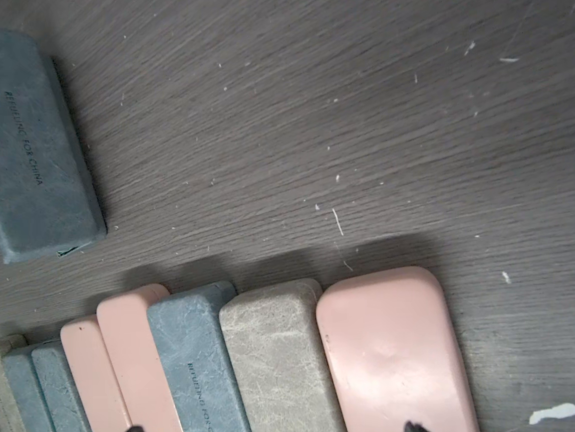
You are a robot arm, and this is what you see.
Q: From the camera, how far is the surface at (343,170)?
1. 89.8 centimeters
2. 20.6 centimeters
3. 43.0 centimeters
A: 2
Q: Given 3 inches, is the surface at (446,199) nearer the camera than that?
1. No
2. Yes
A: 1
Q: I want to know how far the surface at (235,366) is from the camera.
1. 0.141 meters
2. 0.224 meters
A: 2
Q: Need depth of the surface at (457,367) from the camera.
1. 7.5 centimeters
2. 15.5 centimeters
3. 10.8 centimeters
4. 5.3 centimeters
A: 2
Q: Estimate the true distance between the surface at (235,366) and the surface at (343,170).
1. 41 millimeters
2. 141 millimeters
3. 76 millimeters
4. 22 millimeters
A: 2
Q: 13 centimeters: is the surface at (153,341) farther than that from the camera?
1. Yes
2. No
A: 1
